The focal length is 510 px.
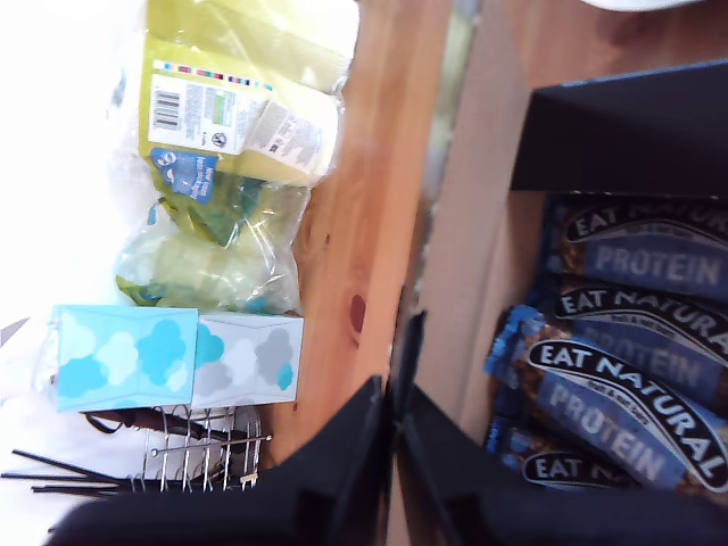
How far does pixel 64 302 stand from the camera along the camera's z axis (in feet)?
1.874

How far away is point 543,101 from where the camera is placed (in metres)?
0.236

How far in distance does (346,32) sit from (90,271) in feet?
1.261

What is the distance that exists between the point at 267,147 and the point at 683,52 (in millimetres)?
371

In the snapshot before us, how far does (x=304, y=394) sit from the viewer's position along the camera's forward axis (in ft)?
1.945

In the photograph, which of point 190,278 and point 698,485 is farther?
point 190,278

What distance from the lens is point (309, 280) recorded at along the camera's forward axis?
60.3cm

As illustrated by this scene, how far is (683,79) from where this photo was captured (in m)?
0.188

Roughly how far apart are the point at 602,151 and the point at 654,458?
0.398 feet

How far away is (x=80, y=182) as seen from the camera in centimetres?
56.0

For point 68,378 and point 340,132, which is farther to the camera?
point 340,132

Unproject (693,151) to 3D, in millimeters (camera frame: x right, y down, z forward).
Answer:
(114, -45, 183)

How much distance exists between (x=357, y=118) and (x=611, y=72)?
0.286 m

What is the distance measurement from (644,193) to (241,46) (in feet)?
1.348

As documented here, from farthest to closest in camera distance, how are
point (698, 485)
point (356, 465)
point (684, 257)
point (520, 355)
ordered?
point (520, 355) → point (684, 257) → point (698, 485) → point (356, 465)

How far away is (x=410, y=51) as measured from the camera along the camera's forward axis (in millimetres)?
478

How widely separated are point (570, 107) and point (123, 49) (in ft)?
1.463

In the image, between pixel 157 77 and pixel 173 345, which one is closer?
pixel 157 77

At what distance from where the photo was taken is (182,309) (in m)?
0.534

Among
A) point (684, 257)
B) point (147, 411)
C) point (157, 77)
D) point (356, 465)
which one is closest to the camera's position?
point (356, 465)

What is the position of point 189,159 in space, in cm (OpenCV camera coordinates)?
(-16.9, -11.1, 47.8)

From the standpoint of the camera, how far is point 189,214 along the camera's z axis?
0.524 m

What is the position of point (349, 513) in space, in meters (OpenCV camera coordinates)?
(-0.004, 0.038, 0.084)
